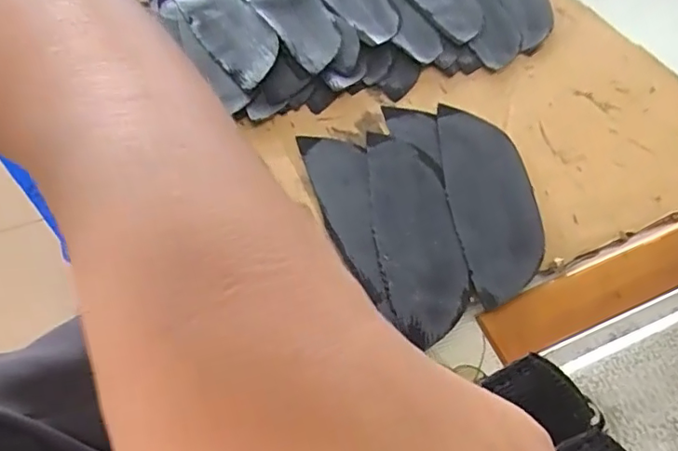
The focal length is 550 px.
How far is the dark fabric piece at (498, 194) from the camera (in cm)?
30.4
